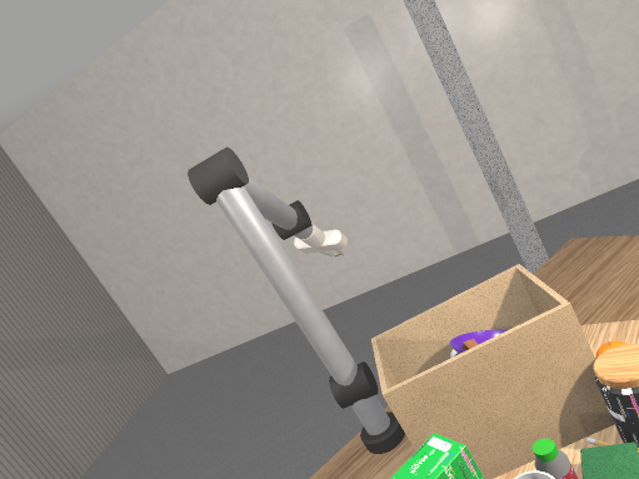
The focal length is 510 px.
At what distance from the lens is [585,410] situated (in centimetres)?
74.6

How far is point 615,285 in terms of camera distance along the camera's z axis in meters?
1.076

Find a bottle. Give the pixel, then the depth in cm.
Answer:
(558, 469), 64.8 cm

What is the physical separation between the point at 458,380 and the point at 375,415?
285 millimetres

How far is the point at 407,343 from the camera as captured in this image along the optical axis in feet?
3.048

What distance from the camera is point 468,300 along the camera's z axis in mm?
908

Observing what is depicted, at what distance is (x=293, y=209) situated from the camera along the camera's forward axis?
1156mm

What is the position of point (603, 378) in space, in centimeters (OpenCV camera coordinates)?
(38.5, 18.8, 66.8)

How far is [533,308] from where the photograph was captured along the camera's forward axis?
91.0cm

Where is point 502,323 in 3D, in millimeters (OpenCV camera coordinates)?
(337, 155, 918)

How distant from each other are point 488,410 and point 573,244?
0.773 m

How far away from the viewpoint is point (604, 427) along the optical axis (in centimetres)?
75.2

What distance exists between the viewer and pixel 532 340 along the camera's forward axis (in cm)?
72.0

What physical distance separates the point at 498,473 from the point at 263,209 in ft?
2.041
